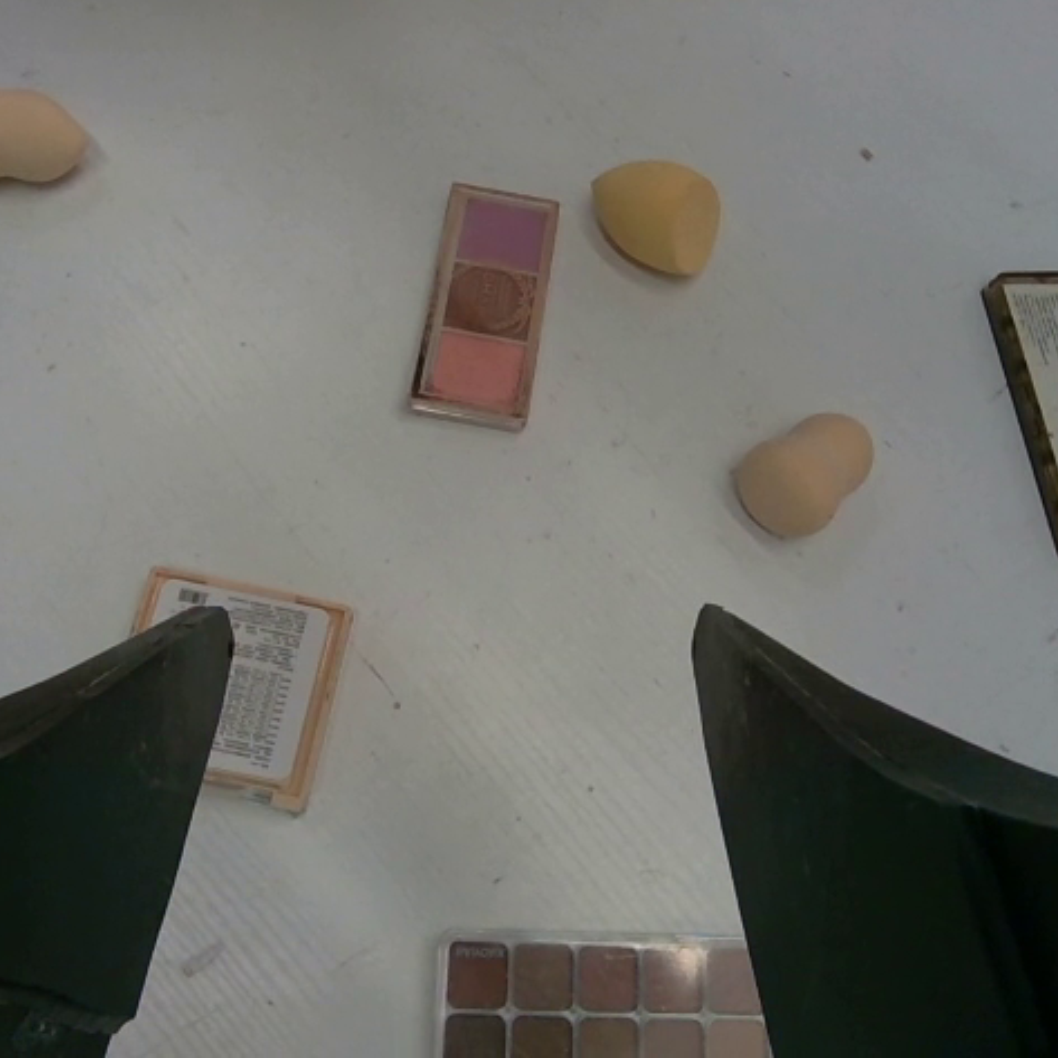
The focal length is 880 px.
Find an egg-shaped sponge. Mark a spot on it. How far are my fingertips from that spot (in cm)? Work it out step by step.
Where the fingertips would meet: pixel (460, 631), depth ~ 14.9 cm
Egg-shaped sponge: pixel (658, 215), depth ~ 34.4 cm
Ahead = object depth - fingertip depth = 34.4 - 14.9 = 19.5 cm
Right of the fingertips ~ 7.0 cm
Down from the fingertips ~ -14.2 cm
Straight-line distance = sqrt(ahead**2 + right**2 + down**2) = sqrt(19.5**2 + 7.0**2 + (-14.2)**2) = 25.1 cm
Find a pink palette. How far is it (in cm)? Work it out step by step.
Location: (482, 305)
Edge pixels: (432, 297), (540, 316)
Size in the image = sqrt((540 - 432)**2 + (316 - 297)**2) = 110 px
Real size ~ 4.4 cm
Depth = focal length * real size / size in the image = 880 * 4.4 / 110 = 35.2 cm
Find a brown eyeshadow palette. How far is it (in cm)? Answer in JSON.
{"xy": [598, 998], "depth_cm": 27.6}
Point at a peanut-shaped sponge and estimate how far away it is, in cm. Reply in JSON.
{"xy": [1, 126], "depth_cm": 33.1}
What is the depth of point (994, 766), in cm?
8.3
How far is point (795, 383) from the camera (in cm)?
36.2
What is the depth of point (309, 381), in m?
0.34
